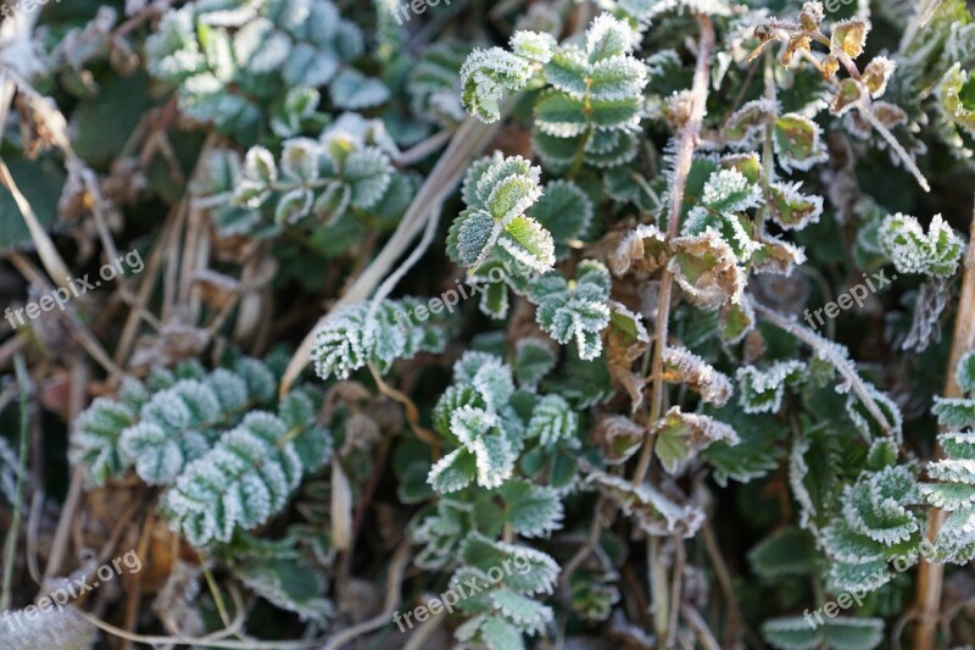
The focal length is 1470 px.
To grasp the frost-covered leaf near <238, 481>, the gripper must open about 31mm.
The object referred to as the frost-covered leaf near <238, 481> is roughly 60mm long.
The straight-line distance between the frost-covered leaf near <238, 481> and the plant stem near <673, 229> is 172mm.
